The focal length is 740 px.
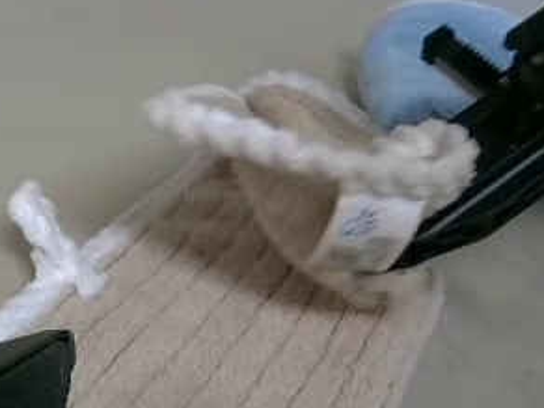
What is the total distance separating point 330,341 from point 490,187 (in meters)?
0.07

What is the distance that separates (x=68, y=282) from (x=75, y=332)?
0.02 metres

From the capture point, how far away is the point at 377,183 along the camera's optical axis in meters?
0.20

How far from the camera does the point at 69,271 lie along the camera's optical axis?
21.3 centimetres

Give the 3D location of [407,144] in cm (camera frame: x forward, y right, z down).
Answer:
(20.6, 3.7, -1.6)

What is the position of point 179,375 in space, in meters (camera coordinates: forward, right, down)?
(0.196, -0.025, 0.047)

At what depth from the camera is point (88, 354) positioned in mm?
193

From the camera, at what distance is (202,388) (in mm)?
195

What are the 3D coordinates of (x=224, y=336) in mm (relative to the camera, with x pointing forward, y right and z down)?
(214, -14, 39)

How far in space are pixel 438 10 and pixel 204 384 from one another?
0.921ft

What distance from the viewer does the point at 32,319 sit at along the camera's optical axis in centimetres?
19.8

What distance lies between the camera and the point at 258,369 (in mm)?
206

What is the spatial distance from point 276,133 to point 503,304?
124 millimetres

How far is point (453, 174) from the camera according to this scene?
20.1 cm

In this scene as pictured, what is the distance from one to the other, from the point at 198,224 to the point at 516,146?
10.6cm

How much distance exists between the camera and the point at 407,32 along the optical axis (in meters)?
0.39

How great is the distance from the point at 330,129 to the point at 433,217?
0.06 metres

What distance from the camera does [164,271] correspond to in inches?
9.10
